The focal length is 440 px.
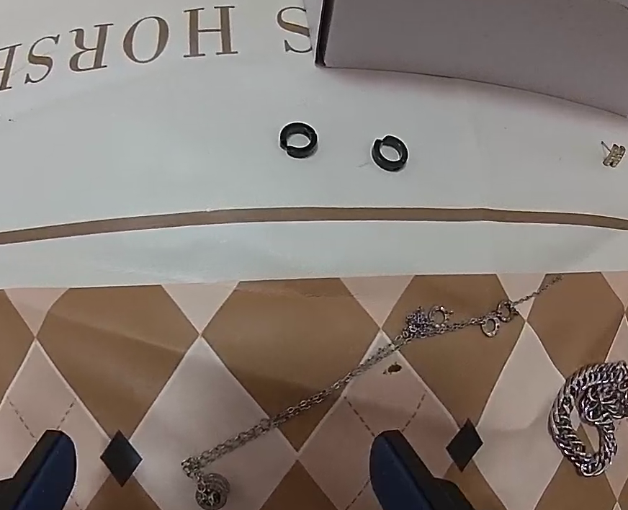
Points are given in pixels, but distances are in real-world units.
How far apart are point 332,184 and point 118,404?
0.350 ft

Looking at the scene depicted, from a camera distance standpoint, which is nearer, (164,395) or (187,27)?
(164,395)

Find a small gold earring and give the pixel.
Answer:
(615, 153)

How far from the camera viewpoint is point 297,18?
176mm

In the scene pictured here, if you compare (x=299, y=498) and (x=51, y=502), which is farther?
(x=299, y=498)

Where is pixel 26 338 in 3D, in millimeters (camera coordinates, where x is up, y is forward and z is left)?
(-28, 131, 101)

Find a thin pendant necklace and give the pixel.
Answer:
(289,409)

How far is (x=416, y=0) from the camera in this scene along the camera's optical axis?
13.3 centimetres

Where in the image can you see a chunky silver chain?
[588, 416]

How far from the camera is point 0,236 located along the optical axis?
0.138 m

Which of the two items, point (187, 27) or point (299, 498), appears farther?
point (187, 27)

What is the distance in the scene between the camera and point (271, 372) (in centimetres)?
13.9

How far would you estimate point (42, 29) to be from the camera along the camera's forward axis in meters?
0.164

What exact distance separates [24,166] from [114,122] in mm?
41

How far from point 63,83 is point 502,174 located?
0.606ft

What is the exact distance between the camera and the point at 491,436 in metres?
0.143

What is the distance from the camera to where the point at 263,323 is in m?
0.143

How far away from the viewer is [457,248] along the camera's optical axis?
158mm

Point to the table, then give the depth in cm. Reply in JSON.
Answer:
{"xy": [145, 229], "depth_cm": 14.5}

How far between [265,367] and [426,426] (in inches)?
2.36

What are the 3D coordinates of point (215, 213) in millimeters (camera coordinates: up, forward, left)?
(15, 150, 33)
